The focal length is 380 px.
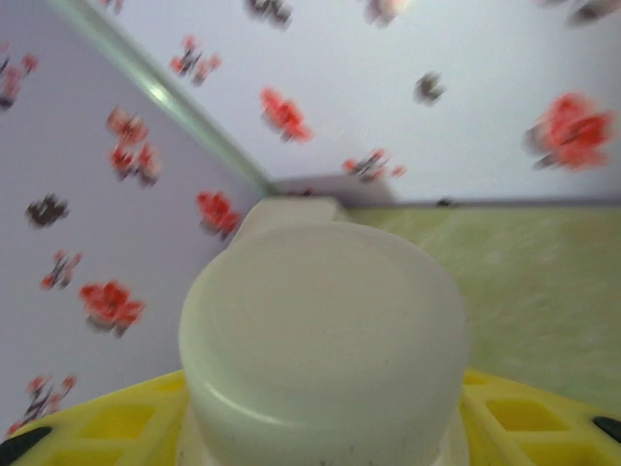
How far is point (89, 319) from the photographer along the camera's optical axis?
0.658m

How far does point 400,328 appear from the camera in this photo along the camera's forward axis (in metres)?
0.062

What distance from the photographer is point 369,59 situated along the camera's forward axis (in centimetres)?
48.1

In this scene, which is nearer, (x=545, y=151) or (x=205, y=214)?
(x=545, y=151)

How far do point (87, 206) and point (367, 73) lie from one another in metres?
0.514

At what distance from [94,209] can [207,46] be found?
340mm

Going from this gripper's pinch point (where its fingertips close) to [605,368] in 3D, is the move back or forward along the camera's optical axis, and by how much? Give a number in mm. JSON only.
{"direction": "forward", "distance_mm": 298}

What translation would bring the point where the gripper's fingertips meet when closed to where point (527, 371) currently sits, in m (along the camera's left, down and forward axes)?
(-0.245, 0.122, 0.338)

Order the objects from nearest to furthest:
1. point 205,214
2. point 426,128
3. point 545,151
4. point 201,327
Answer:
point 201,327, point 545,151, point 426,128, point 205,214

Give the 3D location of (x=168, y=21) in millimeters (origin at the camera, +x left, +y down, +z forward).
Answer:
(227, -331, 585)

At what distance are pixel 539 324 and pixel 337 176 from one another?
0.429 m

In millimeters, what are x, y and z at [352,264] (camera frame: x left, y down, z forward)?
(-8, 6, 74)

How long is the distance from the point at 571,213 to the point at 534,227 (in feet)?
0.157

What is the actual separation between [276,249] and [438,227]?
1.932 ft

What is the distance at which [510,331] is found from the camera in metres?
0.466

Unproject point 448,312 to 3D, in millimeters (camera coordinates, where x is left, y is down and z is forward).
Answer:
(-23, 13, 65)

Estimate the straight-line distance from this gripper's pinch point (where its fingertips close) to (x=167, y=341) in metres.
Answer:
0.748

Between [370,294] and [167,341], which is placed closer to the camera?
[370,294]

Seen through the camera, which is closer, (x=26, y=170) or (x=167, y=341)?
(x=26, y=170)

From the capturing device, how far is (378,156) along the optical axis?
2.080 ft

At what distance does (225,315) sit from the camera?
2.56 inches

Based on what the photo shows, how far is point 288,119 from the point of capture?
659mm

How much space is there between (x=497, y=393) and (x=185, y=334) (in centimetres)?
5.9

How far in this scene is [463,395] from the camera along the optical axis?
0.072 meters

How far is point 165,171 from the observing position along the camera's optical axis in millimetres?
741

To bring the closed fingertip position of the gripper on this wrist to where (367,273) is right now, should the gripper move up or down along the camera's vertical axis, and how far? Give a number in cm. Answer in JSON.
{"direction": "up", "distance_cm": 2.9}

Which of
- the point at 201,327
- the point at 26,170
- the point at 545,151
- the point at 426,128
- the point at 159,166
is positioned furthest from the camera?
the point at 159,166
